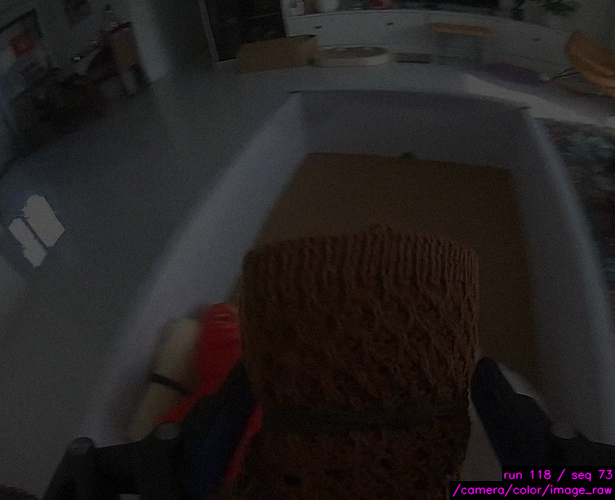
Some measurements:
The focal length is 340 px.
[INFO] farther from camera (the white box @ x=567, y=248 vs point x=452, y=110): Point x=452, y=110
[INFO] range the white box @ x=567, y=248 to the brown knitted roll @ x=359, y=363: 9 inches
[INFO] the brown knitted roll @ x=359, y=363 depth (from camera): 3 inches
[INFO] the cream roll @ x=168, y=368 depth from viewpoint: 8 inches
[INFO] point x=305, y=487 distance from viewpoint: 3 inches
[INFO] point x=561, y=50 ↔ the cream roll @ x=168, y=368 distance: 123 inches
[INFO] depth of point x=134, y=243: 61 inches
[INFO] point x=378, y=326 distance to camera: 3 inches
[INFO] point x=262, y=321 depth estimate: 3 inches
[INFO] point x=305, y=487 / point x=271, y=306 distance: 2 inches
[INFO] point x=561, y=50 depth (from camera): 70 inches
